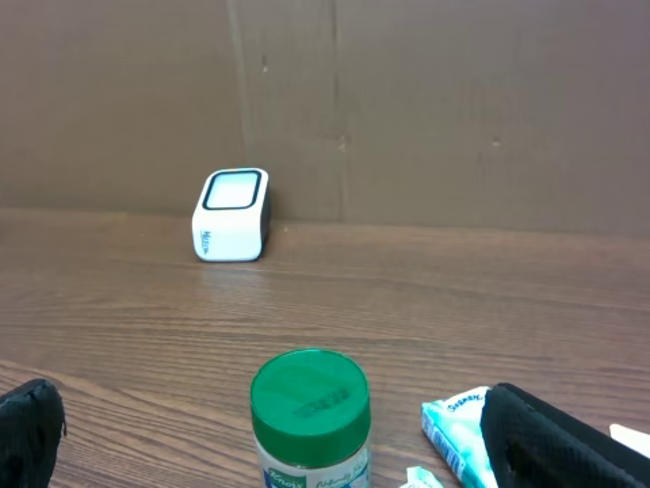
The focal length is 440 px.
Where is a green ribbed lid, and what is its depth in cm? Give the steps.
Pixel: (310, 388)
Opposite edges: (252, 412), (369, 404)
Span in the image = √((369 - 252)² + (412 - 404)²) = 117 px
Actual span ≈ 6.0 cm
Distance = focal length × actual span / span in the image = 440 × 6.0 / 117 = 22.6 cm
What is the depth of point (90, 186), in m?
0.82
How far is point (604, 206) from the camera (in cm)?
51.6
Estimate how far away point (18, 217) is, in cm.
83.2
